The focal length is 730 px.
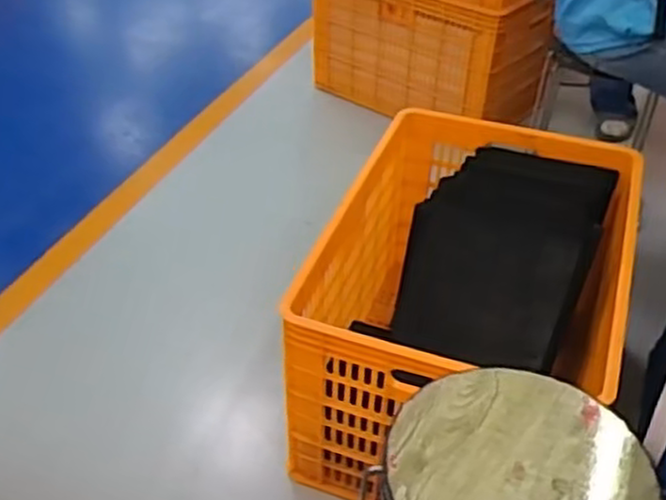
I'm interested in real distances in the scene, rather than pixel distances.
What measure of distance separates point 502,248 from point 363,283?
324 millimetres

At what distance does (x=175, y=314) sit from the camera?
6.723ft

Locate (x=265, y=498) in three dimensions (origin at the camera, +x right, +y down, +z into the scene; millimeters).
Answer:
(-145, 535, 1555)

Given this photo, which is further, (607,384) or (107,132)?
(107,132)

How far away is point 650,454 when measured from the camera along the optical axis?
0.815 metres

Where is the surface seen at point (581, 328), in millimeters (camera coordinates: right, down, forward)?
(451, 143, 1357)

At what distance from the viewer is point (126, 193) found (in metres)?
1.916

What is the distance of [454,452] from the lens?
0.795 metres

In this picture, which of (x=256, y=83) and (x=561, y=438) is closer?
(x=561, y=438)

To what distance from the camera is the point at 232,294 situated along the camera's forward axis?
2.141 m

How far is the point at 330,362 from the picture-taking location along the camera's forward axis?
106.5 centimetres

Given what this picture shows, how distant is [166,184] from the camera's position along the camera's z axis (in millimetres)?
1980

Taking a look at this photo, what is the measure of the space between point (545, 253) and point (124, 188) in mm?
1167

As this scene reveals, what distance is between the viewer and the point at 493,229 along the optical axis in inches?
47.59

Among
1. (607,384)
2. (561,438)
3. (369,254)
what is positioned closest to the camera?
(561,438)

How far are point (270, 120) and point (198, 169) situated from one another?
0.900ft

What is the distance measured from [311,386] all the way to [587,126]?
137.5cm

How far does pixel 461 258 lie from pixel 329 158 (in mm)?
1118

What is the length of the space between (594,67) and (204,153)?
1049 mm

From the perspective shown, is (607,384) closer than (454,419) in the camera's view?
No

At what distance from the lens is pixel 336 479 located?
1.232 m

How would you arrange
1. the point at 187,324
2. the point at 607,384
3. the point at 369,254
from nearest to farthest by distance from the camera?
the point at 607,384 < the point at 369,254 < the point at 187,324

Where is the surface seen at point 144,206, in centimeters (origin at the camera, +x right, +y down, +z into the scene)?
(-50.1, -11.5, 192.9)
